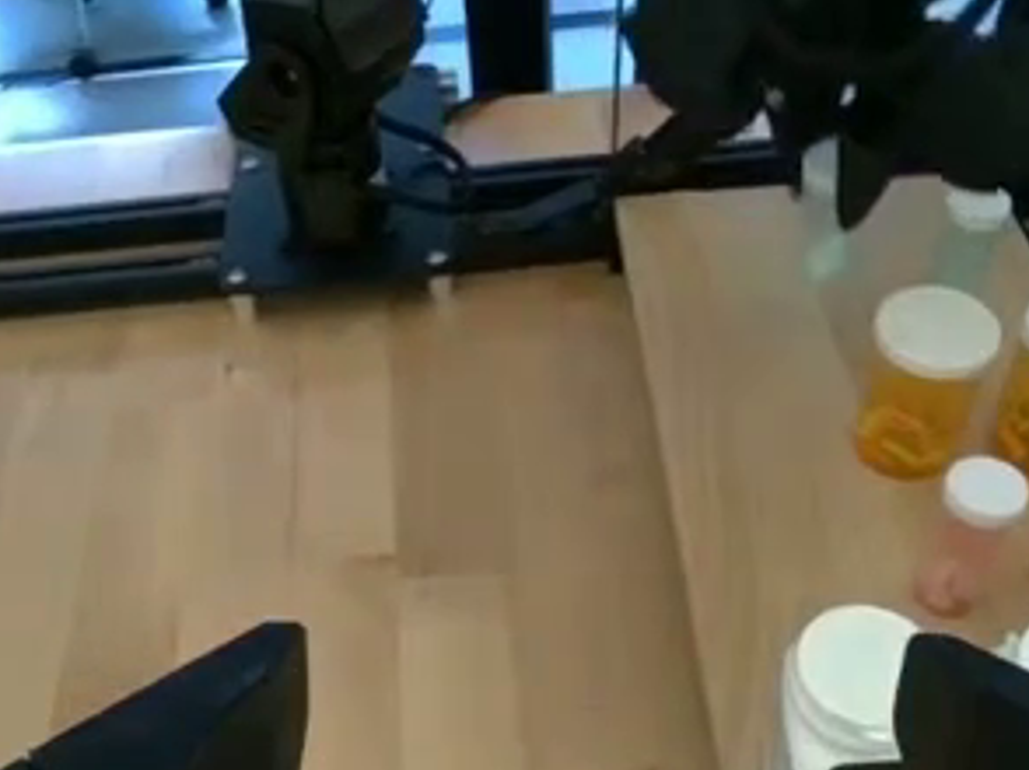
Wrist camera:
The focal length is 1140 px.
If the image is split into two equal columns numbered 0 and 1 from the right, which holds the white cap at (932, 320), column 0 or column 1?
Column 0
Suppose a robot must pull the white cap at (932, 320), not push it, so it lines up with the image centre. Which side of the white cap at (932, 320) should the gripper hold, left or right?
Left
